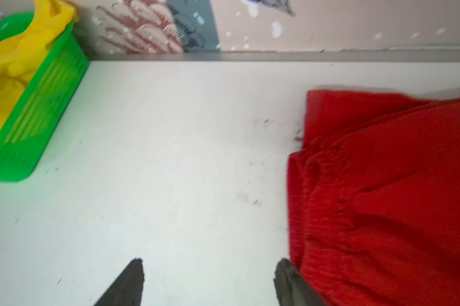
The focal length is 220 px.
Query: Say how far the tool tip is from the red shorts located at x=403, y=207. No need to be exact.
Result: Roughly 27 cm
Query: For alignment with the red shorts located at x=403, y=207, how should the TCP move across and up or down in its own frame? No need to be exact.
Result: 22 cm to the right, 8 cm down
